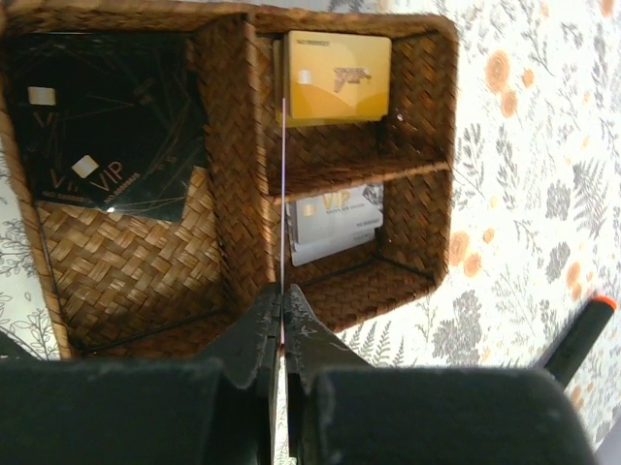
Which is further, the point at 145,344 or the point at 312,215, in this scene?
the point at 312,215

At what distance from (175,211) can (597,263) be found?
0.67 meters

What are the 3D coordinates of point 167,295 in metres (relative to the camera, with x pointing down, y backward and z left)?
(0.044, -0.283, 0.099)

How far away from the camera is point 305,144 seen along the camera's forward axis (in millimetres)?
318

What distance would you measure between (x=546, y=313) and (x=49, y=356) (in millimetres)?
616

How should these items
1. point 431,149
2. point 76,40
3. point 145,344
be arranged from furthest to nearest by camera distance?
point 431,149 → point 145,344 → point 76,40

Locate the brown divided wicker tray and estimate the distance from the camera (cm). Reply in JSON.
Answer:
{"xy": [228, 166], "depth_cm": 24.6}

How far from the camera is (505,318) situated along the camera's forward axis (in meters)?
0.55

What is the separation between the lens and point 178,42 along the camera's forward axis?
24.1cm

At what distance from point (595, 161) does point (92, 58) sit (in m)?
0.62

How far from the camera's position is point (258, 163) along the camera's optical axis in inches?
8.36

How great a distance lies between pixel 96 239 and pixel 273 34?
0.17m

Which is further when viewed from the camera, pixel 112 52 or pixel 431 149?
pixel 431 149

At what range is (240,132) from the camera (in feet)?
0.74

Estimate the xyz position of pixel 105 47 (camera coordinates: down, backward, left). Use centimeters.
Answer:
(-10.0, -21.8, 11.1)

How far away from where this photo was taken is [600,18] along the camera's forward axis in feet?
1.67

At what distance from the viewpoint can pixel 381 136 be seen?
1.148ft

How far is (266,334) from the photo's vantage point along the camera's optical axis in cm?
9.2
